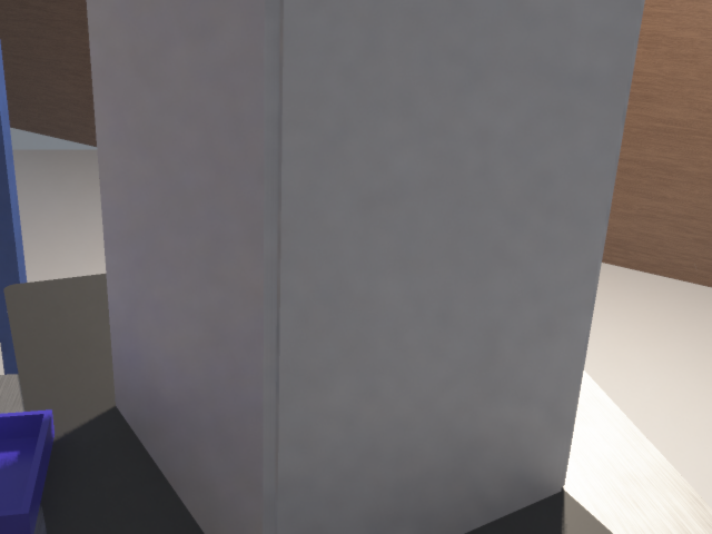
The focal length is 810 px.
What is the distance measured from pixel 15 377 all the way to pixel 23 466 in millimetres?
156

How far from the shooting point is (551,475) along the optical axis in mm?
618

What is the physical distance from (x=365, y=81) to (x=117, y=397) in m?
0.424

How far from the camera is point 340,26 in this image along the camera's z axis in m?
0.391

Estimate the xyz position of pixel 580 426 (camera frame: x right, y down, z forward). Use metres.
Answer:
(0.200, 0.142, 0.724)

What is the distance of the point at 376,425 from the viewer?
49.6 centimetres

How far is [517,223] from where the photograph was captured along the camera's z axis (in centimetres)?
50.5

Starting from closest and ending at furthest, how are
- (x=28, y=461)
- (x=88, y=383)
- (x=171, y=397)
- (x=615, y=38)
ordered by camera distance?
(x=615, y=38)
(x=171, y=397)
(x=28, y=461)
(x=88, y=383)

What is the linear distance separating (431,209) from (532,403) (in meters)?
0.190

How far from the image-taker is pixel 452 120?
44.9 cm

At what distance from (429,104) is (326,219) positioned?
0.278 feet

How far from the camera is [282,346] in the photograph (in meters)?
0.436

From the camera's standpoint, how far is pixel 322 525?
1.634ft

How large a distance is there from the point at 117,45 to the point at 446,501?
1.263 feet

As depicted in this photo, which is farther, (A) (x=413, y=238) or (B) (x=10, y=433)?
(B) (x=10, y=433)

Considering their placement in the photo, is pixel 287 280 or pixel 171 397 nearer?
pixel 287 280

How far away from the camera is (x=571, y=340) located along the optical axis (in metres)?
0.576

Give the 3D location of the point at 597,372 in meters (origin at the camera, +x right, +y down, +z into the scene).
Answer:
(0.758, 0.329, 2.542)

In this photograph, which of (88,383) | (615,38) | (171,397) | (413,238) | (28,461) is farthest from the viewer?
(88,383)

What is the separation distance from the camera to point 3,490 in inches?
23.59

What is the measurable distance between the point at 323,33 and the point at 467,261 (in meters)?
0.172

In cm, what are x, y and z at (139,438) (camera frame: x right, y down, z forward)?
(-17.9, 14.2, 67.2)

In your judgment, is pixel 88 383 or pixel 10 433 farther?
pixel 88 383
